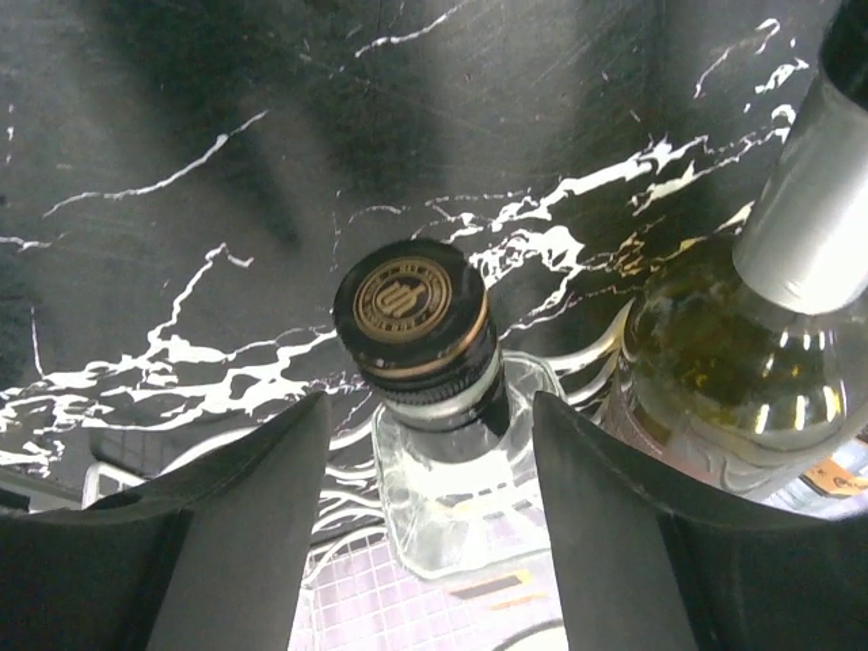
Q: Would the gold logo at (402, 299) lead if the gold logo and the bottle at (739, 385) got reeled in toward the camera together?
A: Yes.
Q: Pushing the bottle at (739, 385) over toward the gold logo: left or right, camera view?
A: Left.
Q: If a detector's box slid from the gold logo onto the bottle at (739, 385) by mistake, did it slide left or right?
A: Right.
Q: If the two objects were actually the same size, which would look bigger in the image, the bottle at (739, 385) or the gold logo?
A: The gold logo.
